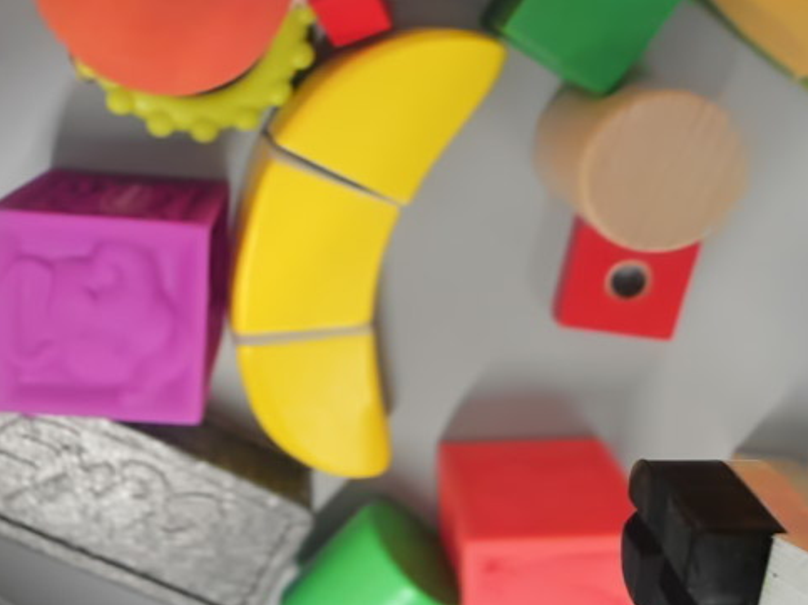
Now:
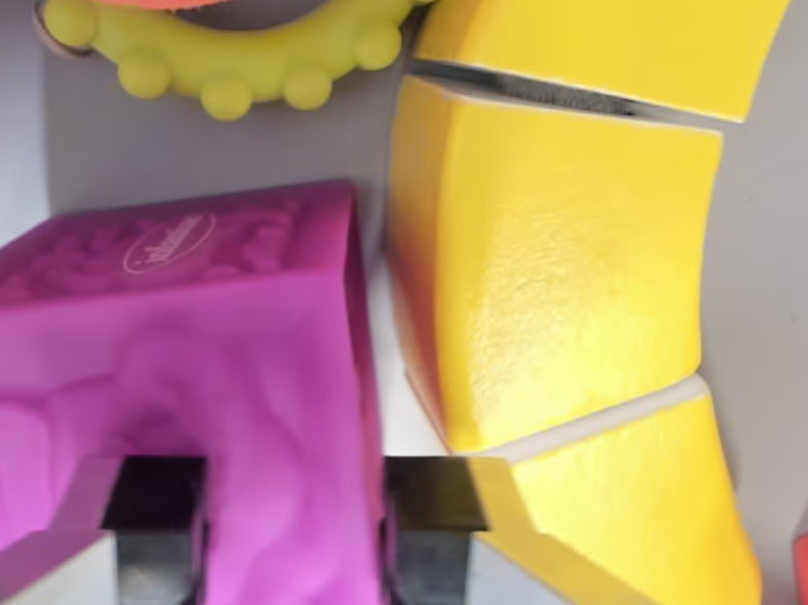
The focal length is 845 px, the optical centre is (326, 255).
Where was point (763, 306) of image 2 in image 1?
[425, 309]
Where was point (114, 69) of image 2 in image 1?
[104, 94]
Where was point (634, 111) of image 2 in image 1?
[352, 188]
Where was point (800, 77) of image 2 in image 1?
[464, 192]
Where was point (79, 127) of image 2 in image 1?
[75, 117]
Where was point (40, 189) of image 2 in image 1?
[43, 144]
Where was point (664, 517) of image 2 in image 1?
[332, 397]
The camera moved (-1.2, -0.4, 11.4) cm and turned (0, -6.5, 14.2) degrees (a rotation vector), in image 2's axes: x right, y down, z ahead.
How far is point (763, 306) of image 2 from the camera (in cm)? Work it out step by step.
In image 1: (425, 309)
Lens distortion: small
Without the rotation = (425, 309) rotated by (0, 6.5, -14.2) degrees = (533, 272)
Disparity in x = 533 − 763 = -230 px
Pixels from centre = 533 − 326 = 207 px
Depth = (focal length × move right − pixels from centre × move ahead) / disparity = (845 × (-1.2) − 207 × 11.4) / (-230) = (-1014 − 2359.8) / (-230) = -3373.8 / (-230) = 14.7 cm
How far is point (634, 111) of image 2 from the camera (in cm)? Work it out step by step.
In image 1: (352, 188)
Lens distortion: small
Without the rotation = (352, 188) rotated by (0, 6.5, -14.2) degrees = (430, 171)
Disparity in x = 430 − 634 = -204 px
Pixels from centre = 430 − 326 = 104 px
Depth = (focal length × move right − pixels from centre × move ahead) / disparity = (845 × (-1.2) − 104 × 11.4) / (-204) = (-1014 − 1185.6) / (-204) = -2199.6 / (-204) = 10.8 cm
